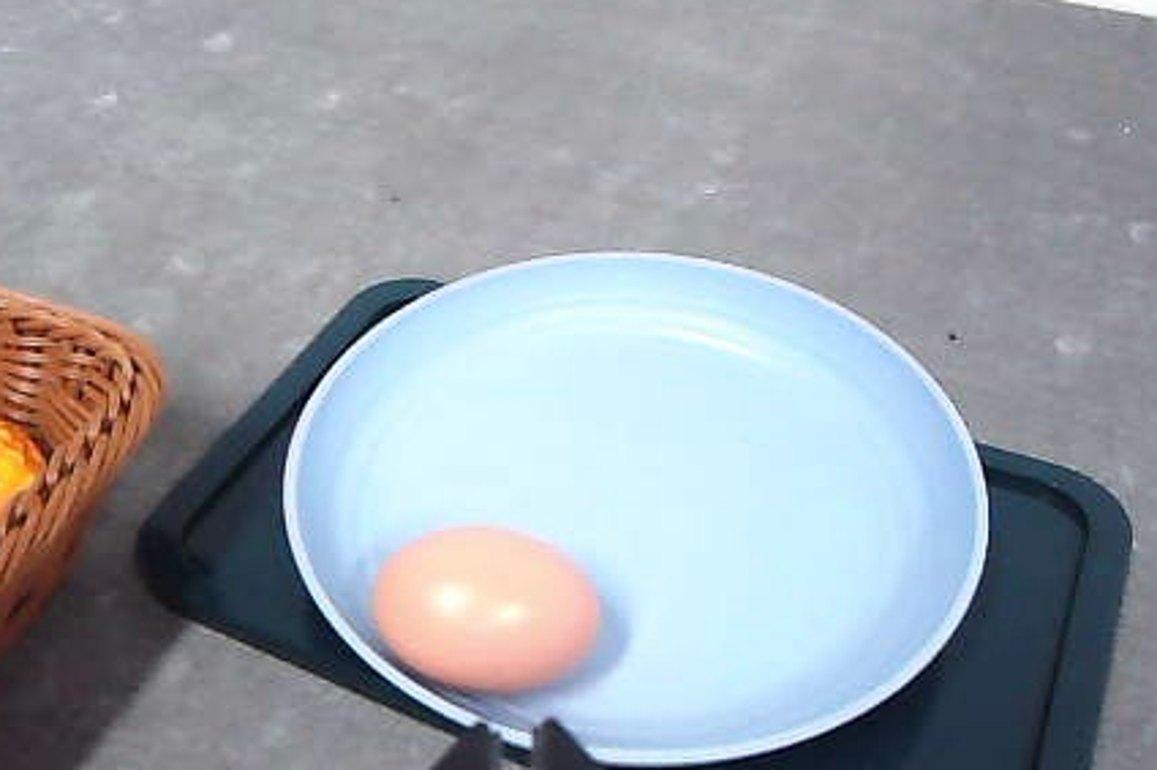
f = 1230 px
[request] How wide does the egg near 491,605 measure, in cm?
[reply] 4.1 centimetres
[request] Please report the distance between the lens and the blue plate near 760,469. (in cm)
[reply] 38.0 centimetres
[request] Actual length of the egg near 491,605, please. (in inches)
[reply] 2.3 inches
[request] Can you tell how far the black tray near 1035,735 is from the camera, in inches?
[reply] 12.7 inches
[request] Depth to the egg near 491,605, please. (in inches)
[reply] 11.9 inches
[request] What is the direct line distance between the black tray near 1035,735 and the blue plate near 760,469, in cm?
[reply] 10.8 centimetres
